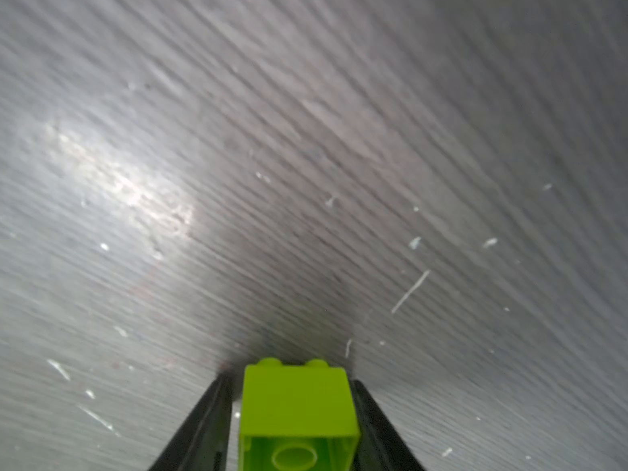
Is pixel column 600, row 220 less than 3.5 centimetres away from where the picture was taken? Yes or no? No.
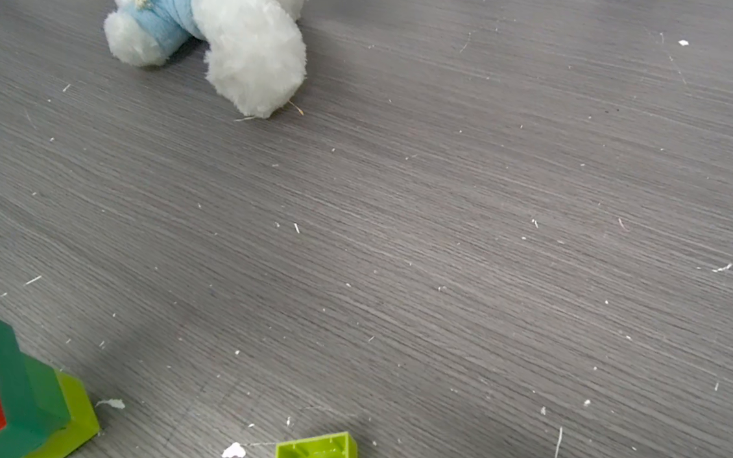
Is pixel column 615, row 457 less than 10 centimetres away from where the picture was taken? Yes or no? No.
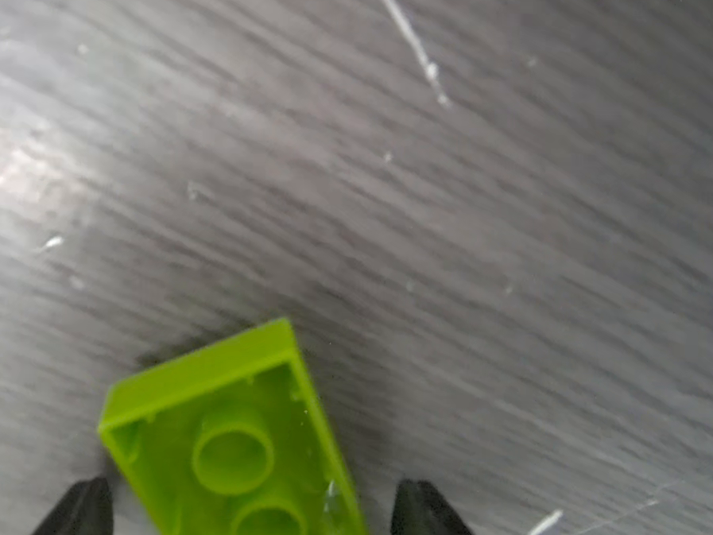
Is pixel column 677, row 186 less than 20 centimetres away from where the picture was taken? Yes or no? Yes.
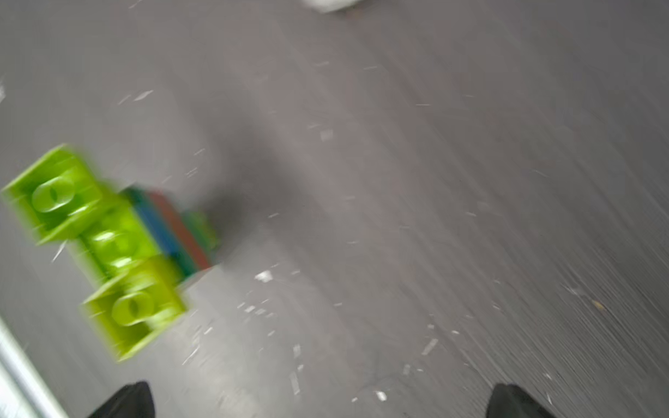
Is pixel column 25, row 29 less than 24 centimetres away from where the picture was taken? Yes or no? No.
